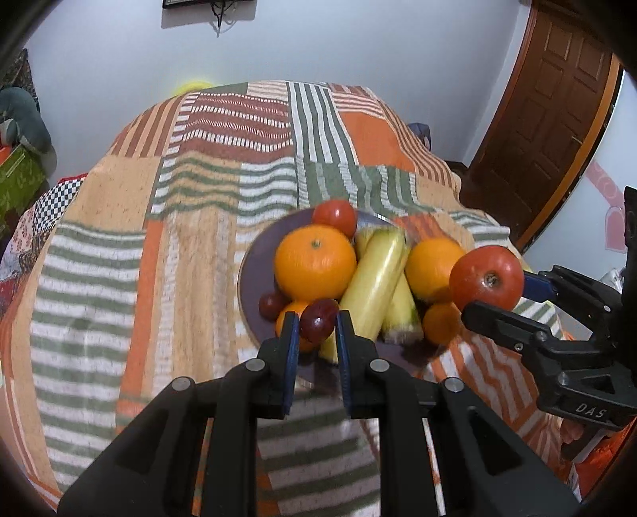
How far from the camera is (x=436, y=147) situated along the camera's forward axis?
1.645 meters

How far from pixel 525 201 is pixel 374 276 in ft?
6.553

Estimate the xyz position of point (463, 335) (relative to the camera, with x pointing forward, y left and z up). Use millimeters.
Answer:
(200, -140, -76)

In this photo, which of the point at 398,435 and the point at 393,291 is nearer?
the point at 398,435

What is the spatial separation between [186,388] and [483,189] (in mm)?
2283

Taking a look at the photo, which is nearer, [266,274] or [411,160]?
[266,274]

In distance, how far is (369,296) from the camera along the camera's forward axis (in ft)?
0.535

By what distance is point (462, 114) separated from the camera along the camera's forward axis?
142.5 centimetres

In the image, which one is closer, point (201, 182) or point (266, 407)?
point (266, 407)

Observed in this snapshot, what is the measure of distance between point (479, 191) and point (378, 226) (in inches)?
81.50

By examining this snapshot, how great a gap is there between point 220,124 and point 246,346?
314 mm

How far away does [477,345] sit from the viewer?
0.194m

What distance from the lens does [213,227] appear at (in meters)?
0.219

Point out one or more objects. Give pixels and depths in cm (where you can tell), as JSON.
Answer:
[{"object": "brown door", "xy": [550, 119]}, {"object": "red tomato", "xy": [335, 215], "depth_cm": 22.0}, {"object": "dark red grape", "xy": [319, 316], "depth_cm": 12.4}, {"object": "dark purple plate", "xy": [255, 275], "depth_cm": 20.3}]

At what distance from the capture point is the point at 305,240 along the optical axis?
0.605 feet

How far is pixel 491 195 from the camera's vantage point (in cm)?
164.2

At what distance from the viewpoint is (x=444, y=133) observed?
1547 mm

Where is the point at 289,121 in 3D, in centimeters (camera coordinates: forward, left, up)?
(38.3, 5.3, 24.0)
